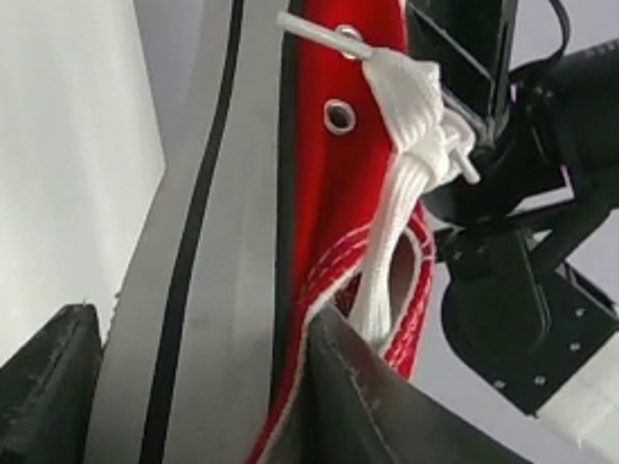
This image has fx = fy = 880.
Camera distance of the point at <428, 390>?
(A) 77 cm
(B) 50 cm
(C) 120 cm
A

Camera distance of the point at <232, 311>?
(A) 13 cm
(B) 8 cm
A

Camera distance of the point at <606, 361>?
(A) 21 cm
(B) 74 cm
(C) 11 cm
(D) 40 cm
D

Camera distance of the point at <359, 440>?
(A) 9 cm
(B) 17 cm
A

